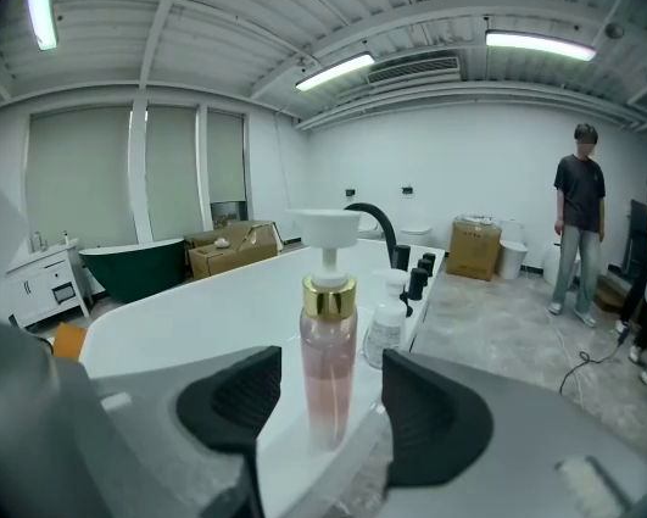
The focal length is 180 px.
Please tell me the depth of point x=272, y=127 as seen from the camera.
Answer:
10.3 ft
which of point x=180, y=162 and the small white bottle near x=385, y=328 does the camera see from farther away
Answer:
point x=180, y=162
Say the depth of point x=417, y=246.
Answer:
3.6 ft
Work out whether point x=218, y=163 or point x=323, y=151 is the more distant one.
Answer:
point x=323, y=151
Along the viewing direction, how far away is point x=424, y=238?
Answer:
8.1 ft
